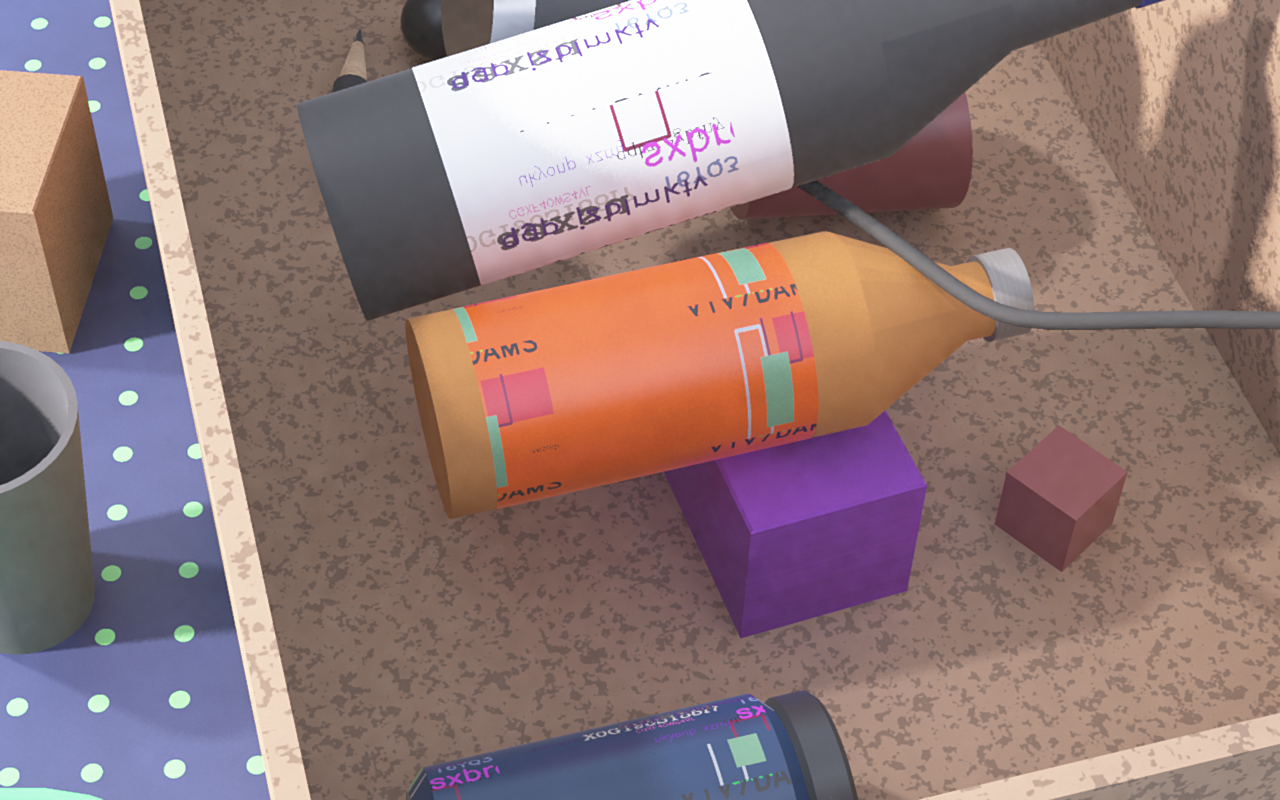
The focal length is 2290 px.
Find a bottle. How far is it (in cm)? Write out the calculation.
Location: (684, 363)
Edges: (700, 257), (742, 452)
Size in pixels = √((742 − 700)² + (452 − 257)²) = 199 px
True size ≈ 6.5 cm
Depth = focal length × true size / size in pixels = 2290 × 6.5 / 199 = 74.8 cm
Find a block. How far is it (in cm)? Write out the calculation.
Location: (1060, 498)
Edges: (1025, 546), (1094, 449)
Size in pixels = √((1094 − 1025)² + (546 − 449)²) = 119 px
True size ≈ 4.3 cm
Depth = focal length × true size / size in pixels = 2290 × 4.3 / 119 = 82.7 cm
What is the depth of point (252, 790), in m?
0.766
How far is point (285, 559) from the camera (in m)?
0.825
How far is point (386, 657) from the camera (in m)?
0.798
